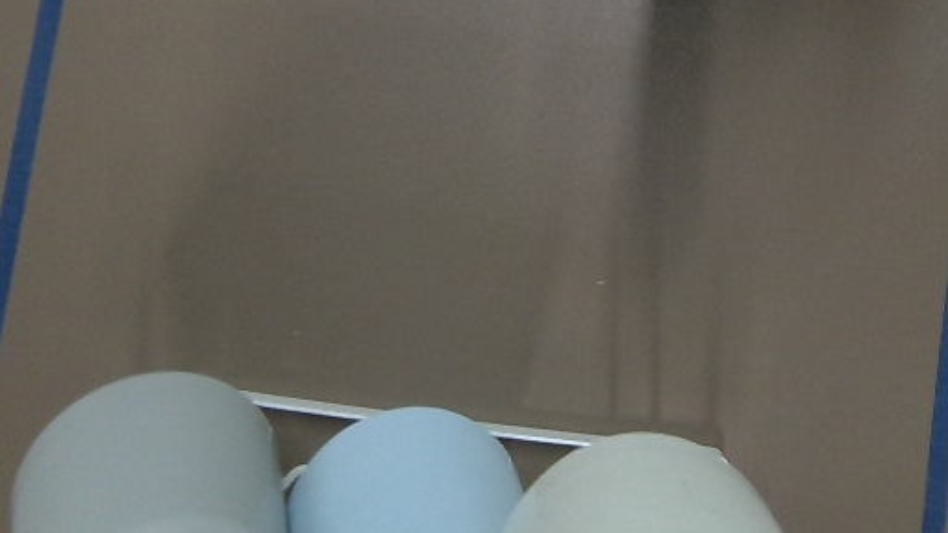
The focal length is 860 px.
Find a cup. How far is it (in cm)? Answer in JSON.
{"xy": [145, 495], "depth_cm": 20.8}
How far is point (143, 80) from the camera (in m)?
0.363
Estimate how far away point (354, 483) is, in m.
0.232
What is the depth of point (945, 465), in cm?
35.8
